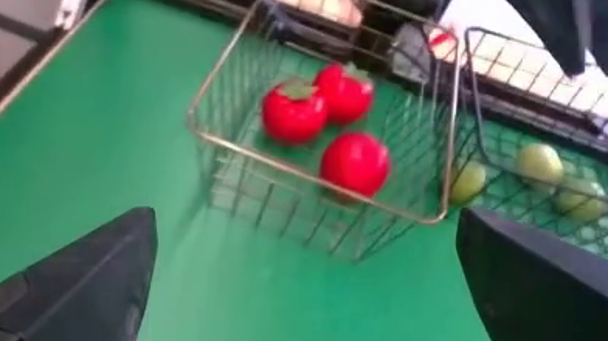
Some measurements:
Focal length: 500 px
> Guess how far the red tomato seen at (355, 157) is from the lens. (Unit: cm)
approx. 52.9cm
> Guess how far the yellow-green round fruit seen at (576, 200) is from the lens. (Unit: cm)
approx. 62.1cm
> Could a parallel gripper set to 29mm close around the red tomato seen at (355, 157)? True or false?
false
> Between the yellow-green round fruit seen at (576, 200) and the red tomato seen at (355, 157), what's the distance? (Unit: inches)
approx. 12.2in
